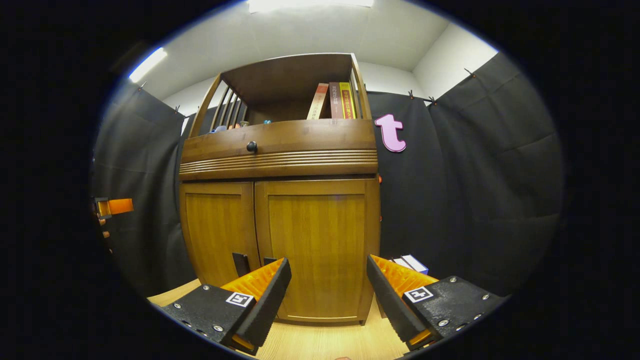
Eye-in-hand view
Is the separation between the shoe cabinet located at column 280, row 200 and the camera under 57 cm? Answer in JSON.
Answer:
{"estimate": true}
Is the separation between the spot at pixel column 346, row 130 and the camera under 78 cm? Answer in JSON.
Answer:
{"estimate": true}
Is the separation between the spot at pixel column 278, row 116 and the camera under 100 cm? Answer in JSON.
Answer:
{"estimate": true}
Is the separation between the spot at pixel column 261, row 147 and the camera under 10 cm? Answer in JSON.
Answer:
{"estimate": false}
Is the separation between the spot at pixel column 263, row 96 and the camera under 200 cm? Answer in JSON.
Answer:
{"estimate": true}
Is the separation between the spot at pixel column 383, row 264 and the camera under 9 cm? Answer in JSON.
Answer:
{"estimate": false}
